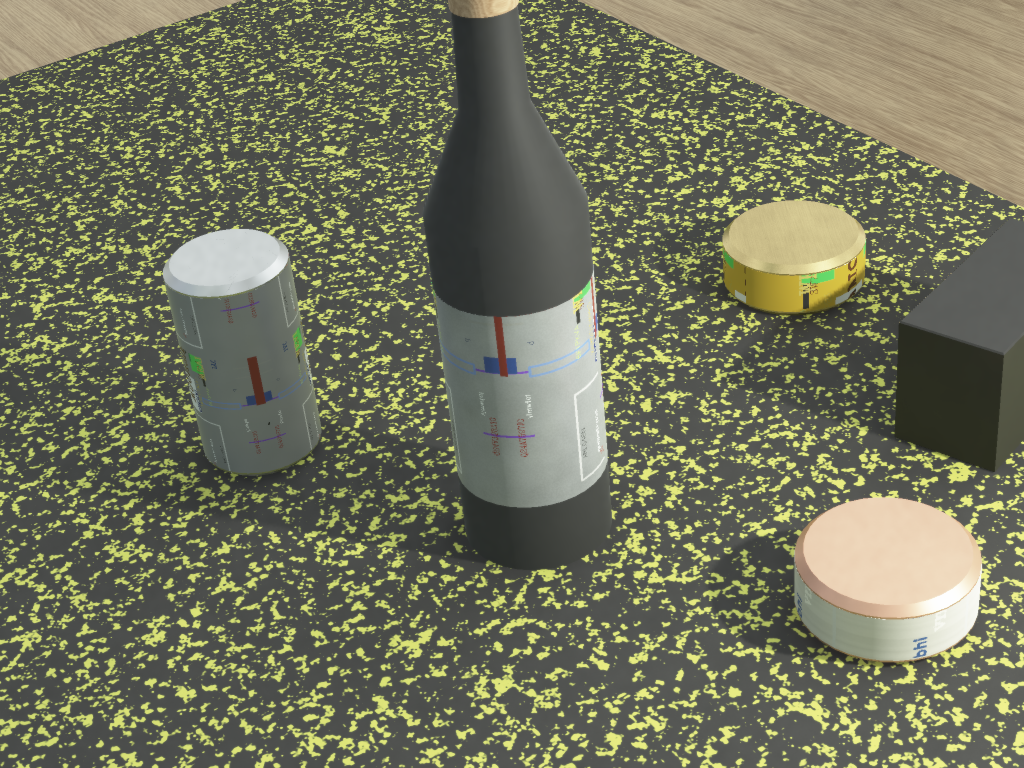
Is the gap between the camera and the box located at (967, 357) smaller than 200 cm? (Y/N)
Y
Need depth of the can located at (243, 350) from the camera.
about 92.4 cm
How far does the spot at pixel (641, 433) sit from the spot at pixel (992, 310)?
about 19.7 cm
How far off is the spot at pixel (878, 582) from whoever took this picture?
about 80.7 cm
